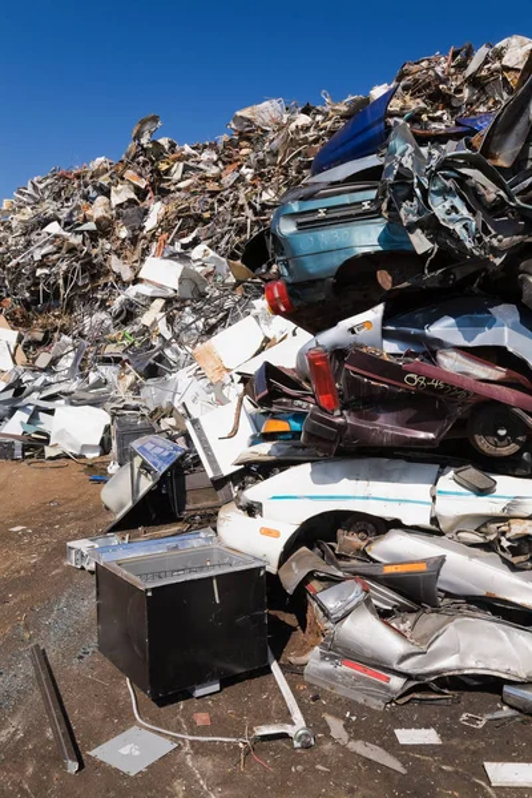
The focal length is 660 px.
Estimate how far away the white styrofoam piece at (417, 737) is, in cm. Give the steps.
Edge pixels: (395, 736), (439, 736)
Real size ≈ 21.6 cm
Size in pixels = 439 − 395 = 44 px
Distance = focal length × real size ÷ size in pixels = 660 × 21.6 ÷ 44 = 324.0 cm
